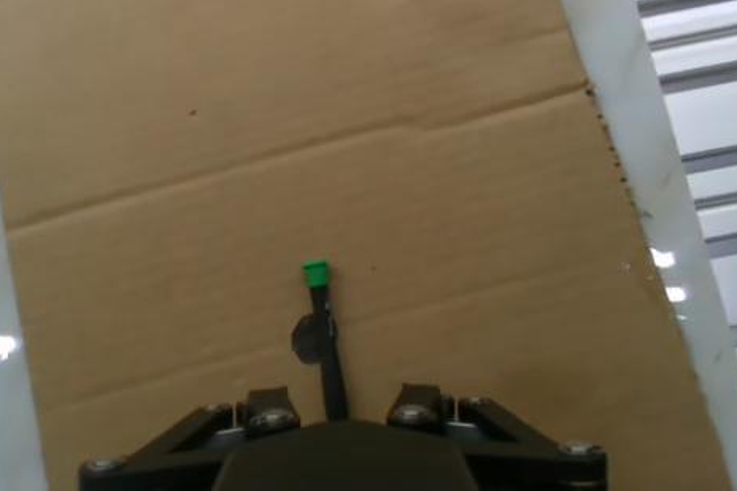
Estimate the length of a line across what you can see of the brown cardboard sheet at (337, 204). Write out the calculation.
Real size ≈ 29.9 cm
Edges: (2, 204), (631, 204)
Size in pixels = 631 − 2 = 629 px
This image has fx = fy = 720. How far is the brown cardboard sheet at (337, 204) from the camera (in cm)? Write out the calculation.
Distance from the camera = focal length × real size / size in pixels = 720 × 29.9 / 629 = 34.2 cm
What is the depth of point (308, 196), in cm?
33.9
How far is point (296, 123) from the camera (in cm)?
34.6
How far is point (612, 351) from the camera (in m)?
0.316
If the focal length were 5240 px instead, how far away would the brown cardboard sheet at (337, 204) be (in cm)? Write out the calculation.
Distance from the camera = focal length × real size / size in pixels = 5240 × 29.9 / 629 = 249.1 cm
